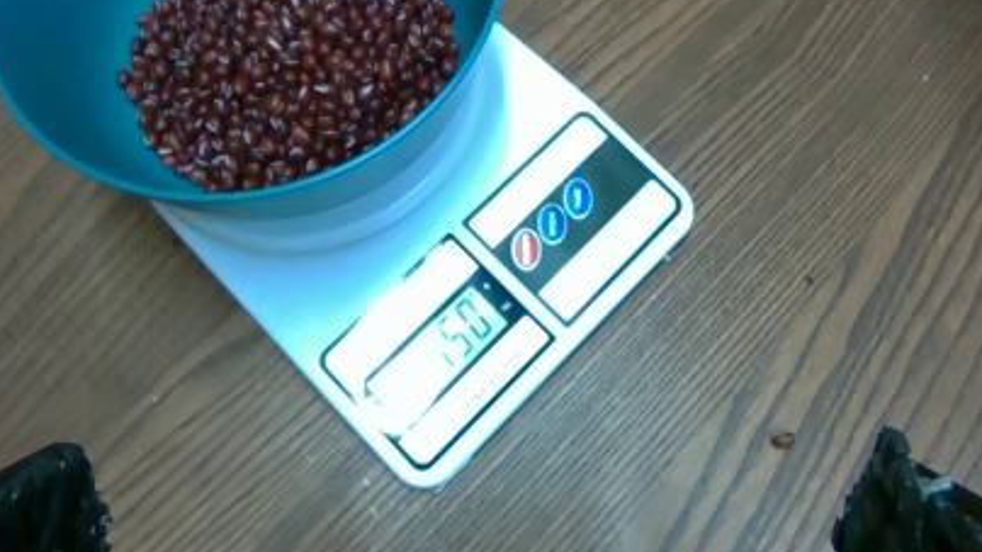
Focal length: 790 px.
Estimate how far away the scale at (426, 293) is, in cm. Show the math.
Real span ≈ 15.0 cm
Opposite edges: (290, 355), (565, 80)
Span in pixels = √((565 − 290)² + (355 − 80)²) = 389 px
Depth = focal length × real span / span in pixels = 790 × 15.0 / 389 = 30.5 cm
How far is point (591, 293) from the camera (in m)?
0.296
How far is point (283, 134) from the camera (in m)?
0.274
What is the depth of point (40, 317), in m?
0.313
